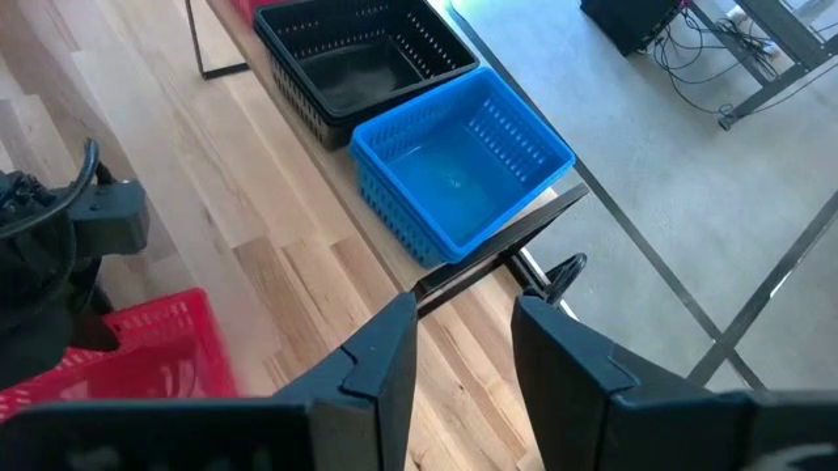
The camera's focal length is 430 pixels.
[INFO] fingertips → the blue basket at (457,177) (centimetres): 27.0
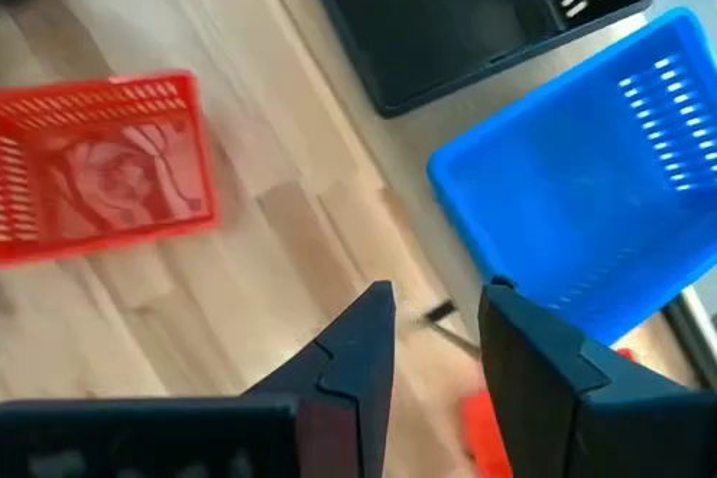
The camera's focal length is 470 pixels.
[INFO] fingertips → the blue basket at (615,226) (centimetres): 21.2
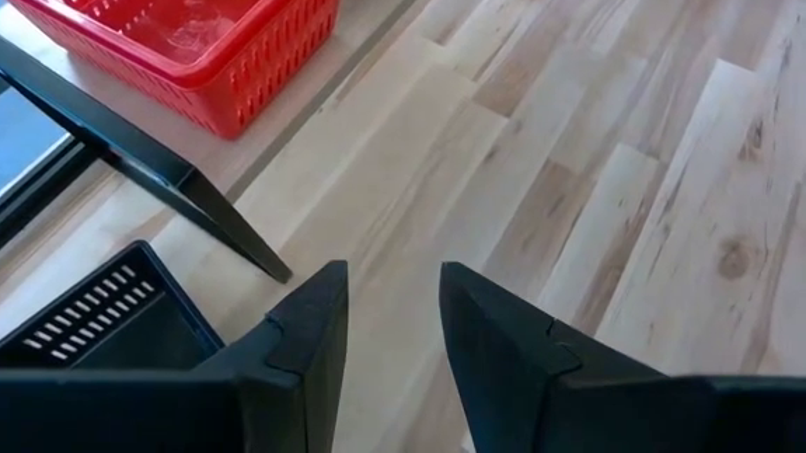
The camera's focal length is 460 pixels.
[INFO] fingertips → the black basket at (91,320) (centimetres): 28.1
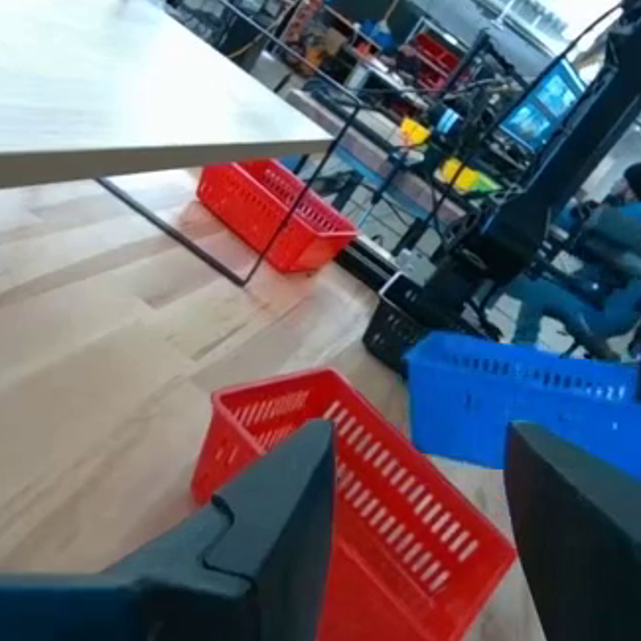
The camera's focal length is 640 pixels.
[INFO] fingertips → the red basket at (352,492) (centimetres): 28.2
